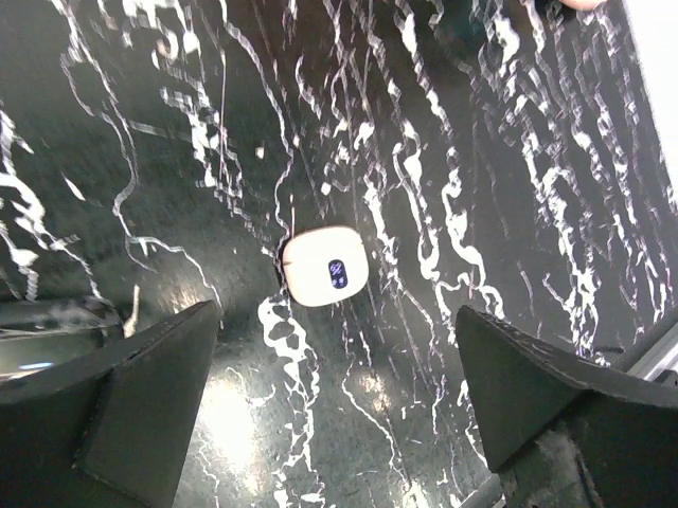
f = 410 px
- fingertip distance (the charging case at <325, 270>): 0.097 meters
